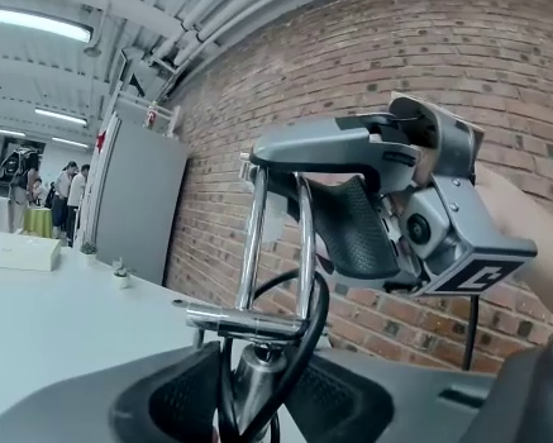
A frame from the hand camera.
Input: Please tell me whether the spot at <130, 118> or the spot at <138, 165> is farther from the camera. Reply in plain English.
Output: Probably the spot at <130, 118>.
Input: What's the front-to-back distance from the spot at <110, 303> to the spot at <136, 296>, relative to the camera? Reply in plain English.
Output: Depth difference is 8.5 centimetres.
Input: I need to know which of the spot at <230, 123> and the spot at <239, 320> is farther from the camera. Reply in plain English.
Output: I'd go with the spot at <230, 123>.
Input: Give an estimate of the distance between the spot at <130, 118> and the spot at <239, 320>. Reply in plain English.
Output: Close to 215.8 centimetres.
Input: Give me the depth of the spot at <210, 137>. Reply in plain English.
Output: Close to 125.1 centimetres.
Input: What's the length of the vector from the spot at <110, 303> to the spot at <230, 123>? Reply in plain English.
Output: The distance is about 113.9 centimetres.
